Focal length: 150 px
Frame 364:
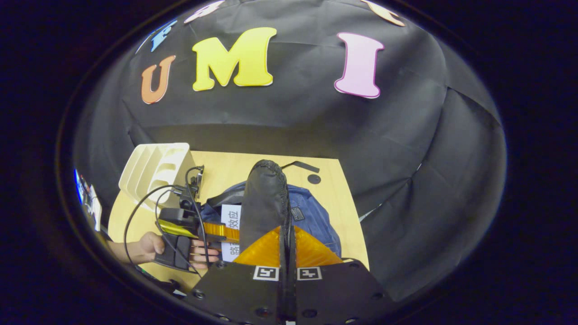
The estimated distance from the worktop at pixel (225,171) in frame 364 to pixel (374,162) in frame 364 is 27 inches.
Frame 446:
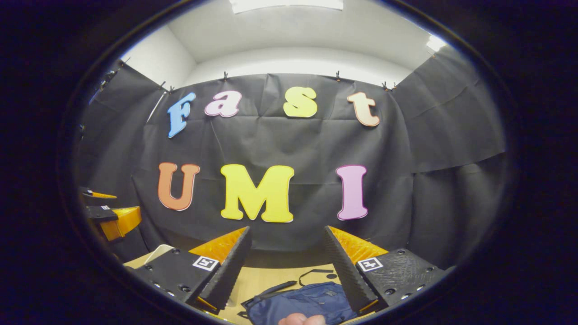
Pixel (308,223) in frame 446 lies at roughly 26 inches from the camera.
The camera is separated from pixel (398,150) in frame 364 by 20 inches.
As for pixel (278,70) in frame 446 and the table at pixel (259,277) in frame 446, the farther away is pixel (278,70) in frame 446.
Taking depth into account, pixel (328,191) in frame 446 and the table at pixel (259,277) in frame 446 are 25 inches apart.
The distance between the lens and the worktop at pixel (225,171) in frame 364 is 25 inches.
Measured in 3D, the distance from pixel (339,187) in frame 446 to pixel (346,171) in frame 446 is 4 inches.
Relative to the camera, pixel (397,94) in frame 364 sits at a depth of 14 inches.
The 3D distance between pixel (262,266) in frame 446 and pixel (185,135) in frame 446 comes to 37 inches.
